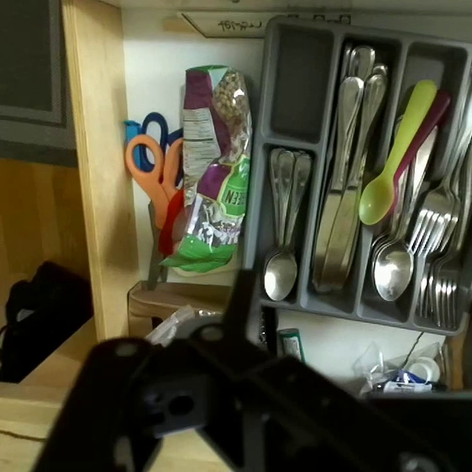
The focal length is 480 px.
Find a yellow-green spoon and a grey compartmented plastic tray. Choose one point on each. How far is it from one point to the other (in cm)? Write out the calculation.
Yellow-green spoon: pixel (377, 195), depth ≈ 51.6 cm
Grey compartmented plastic tray: pixel (305, 43), depth ≈ 48.7 cm
Gap across the image ≈ 17.1 cm
Depth gap = 51.6 - 48.7 = 2.9 cm
Distance = √(gap across the image² + depth gap²) = √(17.1² + 2.9²) = 17.3 cm
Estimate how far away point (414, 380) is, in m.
0.582
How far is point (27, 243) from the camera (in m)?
1.354
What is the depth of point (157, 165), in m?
0.540
